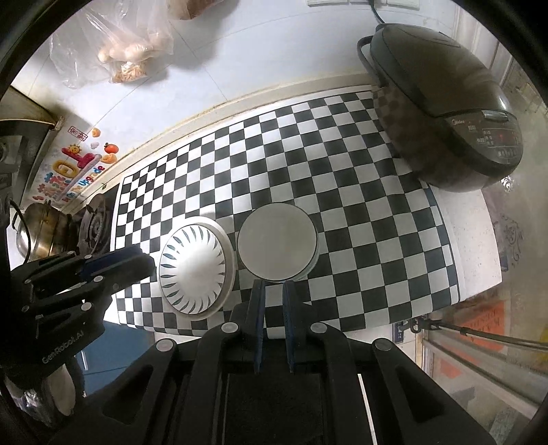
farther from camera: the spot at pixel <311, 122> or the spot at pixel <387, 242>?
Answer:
the spot at pixel <311, 122>
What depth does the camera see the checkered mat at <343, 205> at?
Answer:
~36 cm
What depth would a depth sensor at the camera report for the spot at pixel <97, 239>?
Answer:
~55 cm
